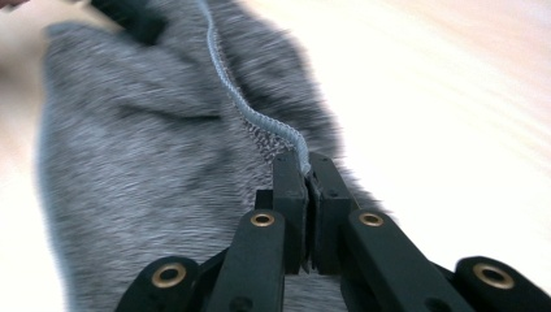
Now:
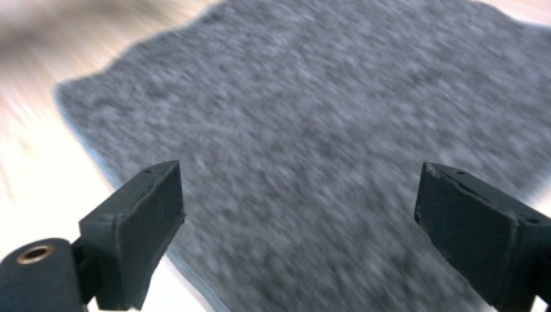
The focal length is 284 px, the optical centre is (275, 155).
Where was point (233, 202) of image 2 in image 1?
hidden
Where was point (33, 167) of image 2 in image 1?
out of view
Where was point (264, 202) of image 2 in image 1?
hidden
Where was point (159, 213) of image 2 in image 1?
on the gripper
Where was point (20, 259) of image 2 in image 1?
on the gripper
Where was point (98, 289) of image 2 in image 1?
on the gripper
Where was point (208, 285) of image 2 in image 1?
out of view
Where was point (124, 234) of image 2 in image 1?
on the gripper
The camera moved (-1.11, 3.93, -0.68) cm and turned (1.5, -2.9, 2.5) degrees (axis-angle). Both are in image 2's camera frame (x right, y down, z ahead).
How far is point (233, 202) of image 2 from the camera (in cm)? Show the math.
Same point in image 1: hidden, so can't triangulate
Depth by eye ≈ 15.2 cm
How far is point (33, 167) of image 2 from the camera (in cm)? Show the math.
Same point in image 1: out of view, so can't triangulate
Depth by eye ≈ 17.3 cm
